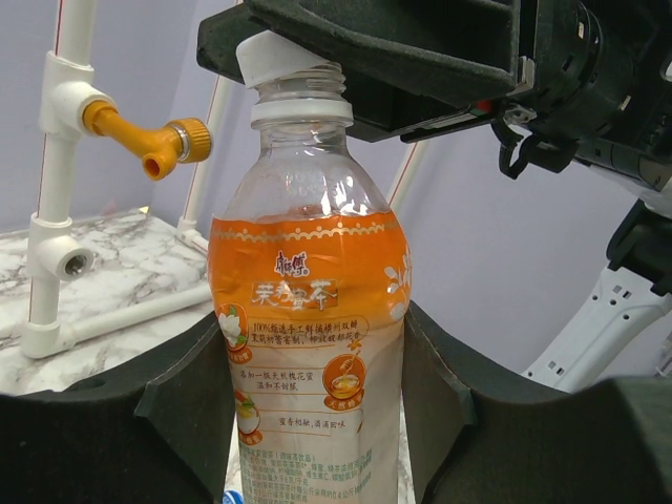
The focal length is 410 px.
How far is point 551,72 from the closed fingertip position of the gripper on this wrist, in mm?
134

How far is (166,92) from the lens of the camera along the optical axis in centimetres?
82.0

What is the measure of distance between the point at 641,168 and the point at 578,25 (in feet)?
0.358

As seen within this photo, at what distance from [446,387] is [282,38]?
92 millimetres

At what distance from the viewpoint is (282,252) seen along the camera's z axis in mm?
104

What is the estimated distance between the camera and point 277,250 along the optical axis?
4.13 inches

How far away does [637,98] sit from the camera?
214 millimetres

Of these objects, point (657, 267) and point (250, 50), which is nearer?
point (250, 50)

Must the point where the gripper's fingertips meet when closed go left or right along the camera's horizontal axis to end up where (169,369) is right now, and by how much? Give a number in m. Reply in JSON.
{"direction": "left", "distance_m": 0.029}

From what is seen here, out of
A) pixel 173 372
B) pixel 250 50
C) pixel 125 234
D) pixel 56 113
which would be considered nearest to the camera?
pixel 173 372

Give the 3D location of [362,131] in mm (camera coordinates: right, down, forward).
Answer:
(9, -51, 168)

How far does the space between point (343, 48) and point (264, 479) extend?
12.1 centimetres

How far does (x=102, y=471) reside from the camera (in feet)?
0.201

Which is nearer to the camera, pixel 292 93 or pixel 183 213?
pixel 292 93

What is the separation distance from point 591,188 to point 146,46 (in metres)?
0.798

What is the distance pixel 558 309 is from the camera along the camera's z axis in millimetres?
723

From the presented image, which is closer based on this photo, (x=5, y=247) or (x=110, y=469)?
(x=110, y=469)

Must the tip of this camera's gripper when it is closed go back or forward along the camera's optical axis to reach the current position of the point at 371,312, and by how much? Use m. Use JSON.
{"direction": "back", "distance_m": 0.042}

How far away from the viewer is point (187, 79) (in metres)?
0.823

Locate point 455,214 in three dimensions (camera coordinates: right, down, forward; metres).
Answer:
(0.207, -0.076, 0.735)

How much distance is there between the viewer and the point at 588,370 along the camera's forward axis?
0.420 meters

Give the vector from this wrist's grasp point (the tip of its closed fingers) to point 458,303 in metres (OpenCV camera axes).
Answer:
(0.232, 0.070, 0.630)

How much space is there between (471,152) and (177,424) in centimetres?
69.8

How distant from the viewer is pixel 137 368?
3.39 inches

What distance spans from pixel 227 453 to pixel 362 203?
8.4cm

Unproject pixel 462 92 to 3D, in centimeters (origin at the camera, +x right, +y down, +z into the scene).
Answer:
(3.7, -4.9, 12.3)

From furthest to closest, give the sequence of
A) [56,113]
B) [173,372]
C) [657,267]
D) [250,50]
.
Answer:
[657,267], [56,113], [250,50], [173,372]
